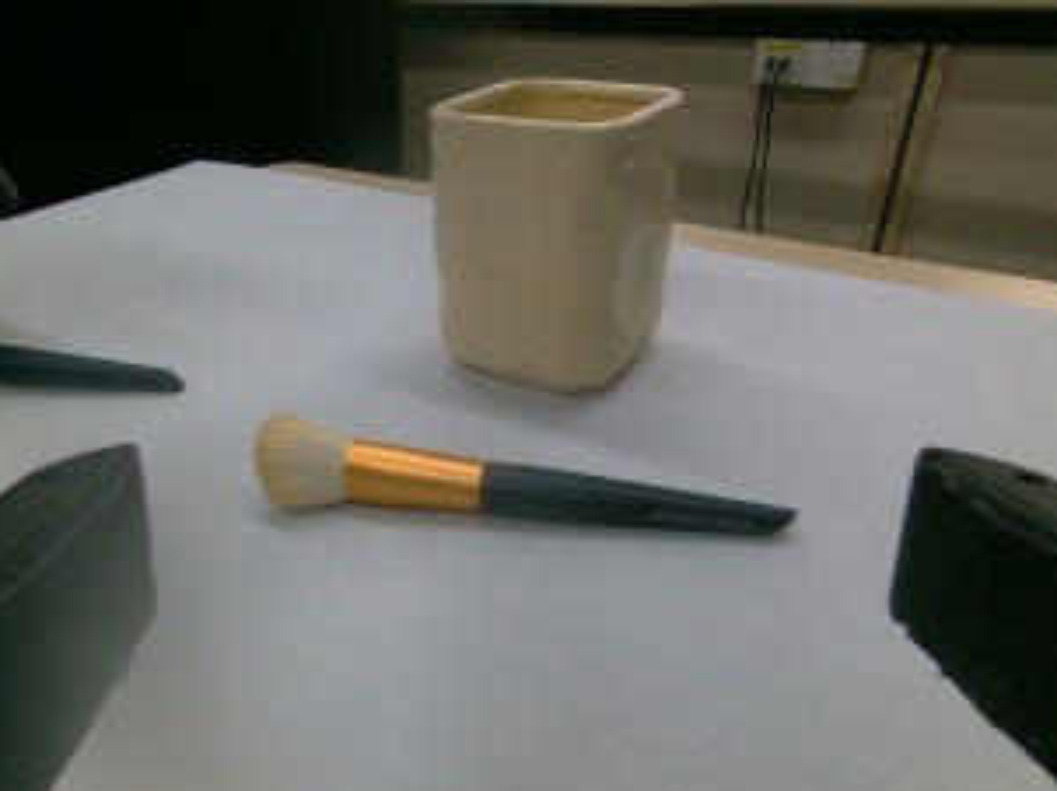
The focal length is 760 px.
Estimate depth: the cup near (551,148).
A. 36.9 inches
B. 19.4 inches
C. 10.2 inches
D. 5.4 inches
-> C
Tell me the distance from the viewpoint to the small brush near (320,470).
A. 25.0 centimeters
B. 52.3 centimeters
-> A
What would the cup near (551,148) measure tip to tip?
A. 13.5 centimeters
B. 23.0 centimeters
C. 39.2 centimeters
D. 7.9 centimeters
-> A
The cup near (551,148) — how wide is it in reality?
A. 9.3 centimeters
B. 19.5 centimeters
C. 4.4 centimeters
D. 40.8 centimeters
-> A
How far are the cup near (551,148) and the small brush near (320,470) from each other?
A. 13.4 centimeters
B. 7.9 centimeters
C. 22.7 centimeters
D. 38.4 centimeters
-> A
